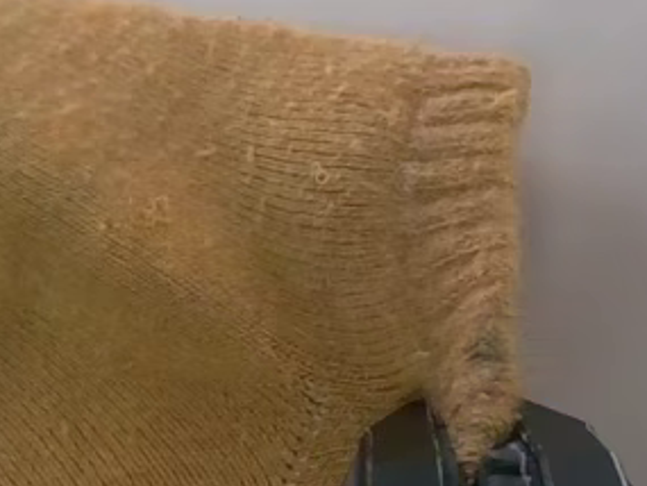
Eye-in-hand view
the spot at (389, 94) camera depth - 9.8cm
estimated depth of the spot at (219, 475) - 9.8cm
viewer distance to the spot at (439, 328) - 8.9cm
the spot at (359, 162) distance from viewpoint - 9.7cm
